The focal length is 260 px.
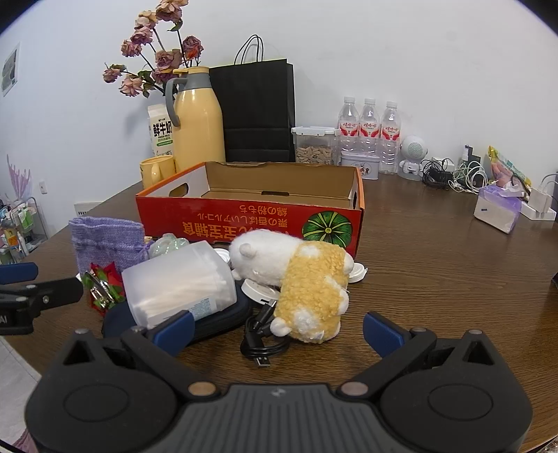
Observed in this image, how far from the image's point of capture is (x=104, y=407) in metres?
0.040

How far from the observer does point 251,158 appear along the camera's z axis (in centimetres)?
70.7

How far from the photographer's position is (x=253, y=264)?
0.238 metres

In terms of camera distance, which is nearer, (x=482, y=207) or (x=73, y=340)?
(x=73, y=340)

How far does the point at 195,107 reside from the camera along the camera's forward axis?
0.534m

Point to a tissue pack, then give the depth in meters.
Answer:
(498, 208), 0.389 meters

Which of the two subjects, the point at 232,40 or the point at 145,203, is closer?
the point at 145,203

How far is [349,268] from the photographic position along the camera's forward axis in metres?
0.229

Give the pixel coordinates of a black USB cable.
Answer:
(258, 337)

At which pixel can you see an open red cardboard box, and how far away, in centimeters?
(223, 223), 32.9 centimeters

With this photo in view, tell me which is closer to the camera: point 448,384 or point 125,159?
point 448,384

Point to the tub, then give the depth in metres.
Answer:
(181, 285), 0.180 metres

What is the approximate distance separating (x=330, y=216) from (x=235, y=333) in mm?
164

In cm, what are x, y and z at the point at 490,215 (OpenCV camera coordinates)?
(44.3, -7.5, 40.9)

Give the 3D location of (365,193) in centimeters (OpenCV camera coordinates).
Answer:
(18.9, -12.8, 54.6)

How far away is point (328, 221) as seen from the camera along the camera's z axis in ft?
0.965

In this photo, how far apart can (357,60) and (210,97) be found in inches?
17.43

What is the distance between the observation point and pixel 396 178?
676 mm

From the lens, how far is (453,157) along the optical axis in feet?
2.173

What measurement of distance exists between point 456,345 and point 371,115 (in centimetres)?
75.3

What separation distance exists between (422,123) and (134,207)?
0.831 m
